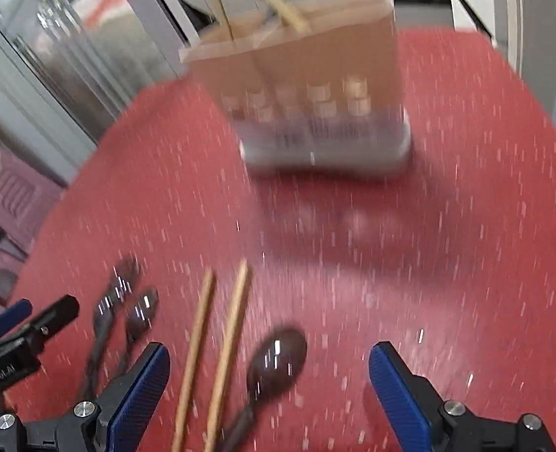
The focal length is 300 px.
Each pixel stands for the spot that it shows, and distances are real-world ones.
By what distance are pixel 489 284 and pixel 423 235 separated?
0.187 feet

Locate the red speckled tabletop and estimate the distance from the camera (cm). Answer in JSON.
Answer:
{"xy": [474, 236], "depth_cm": 17.7}

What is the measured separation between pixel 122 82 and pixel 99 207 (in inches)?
22.90

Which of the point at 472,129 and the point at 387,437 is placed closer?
the point at 387,437

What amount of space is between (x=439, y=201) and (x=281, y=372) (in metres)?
0.163

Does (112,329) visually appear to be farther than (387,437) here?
Yes

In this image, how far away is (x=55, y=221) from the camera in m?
0.435

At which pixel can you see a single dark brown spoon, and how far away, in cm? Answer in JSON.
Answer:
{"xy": [274, 367], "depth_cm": 16.7}

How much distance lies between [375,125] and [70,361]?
34.7cm

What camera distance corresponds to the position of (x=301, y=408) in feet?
0.499

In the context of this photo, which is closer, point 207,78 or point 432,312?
point 432,312

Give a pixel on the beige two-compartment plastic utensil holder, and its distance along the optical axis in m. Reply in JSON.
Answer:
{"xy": [301, 78], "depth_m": 0.183}

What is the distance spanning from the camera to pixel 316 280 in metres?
0.200

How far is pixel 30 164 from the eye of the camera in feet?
3.622

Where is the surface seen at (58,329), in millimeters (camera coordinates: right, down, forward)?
(-141, 61, 149)

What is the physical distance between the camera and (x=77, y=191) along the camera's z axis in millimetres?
458

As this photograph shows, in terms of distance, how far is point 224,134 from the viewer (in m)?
0.357

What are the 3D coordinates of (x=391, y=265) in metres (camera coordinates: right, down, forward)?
(0.074, 0.024, 0.188)

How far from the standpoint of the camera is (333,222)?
0.224 m

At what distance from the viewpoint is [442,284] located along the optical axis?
16.8 centimetres
